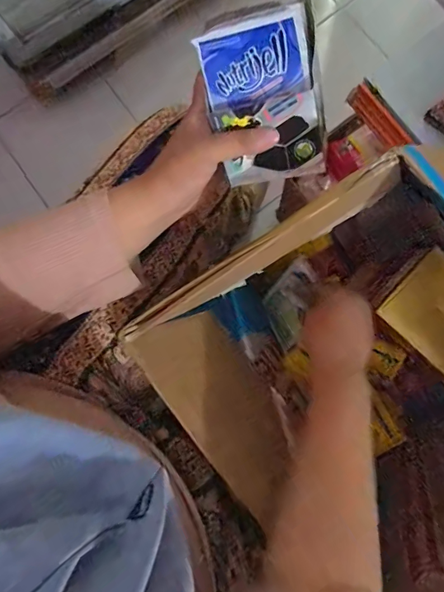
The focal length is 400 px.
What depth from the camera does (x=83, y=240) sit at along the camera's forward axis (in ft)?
1.088

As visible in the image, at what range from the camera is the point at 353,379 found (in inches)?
14.67

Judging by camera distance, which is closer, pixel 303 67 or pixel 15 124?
pixel 303 67

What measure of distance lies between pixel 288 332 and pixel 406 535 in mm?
240

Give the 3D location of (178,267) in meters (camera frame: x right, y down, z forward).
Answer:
(-0.045, -0.031, 0.420)

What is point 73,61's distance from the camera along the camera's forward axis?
887mm

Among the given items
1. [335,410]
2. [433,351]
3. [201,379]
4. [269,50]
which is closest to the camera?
[269,50]

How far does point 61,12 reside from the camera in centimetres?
80.5

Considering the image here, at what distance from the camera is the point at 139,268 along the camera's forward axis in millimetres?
385

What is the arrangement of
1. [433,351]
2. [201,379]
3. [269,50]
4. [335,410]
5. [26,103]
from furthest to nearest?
[26,103], [433,351], [201,379], [335,410], [269,50]

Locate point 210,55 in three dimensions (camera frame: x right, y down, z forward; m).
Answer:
(-0.009, -0.178, 0.281)

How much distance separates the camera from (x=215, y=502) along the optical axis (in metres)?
0.393

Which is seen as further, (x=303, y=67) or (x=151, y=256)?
(x=151, y=256)

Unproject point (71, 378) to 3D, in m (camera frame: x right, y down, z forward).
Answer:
(-0.133, 0.072, 0.376)

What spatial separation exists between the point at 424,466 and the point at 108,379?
0.382 m

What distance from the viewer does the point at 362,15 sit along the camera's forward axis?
3.120 feet

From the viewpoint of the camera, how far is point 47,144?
105.3 cm

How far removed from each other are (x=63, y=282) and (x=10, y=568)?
20.9cm

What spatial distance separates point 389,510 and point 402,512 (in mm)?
18

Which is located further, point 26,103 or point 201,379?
point 26,103

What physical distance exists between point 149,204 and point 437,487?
43.0 cm

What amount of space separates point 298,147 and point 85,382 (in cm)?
27.7

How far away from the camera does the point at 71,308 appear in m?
0.363
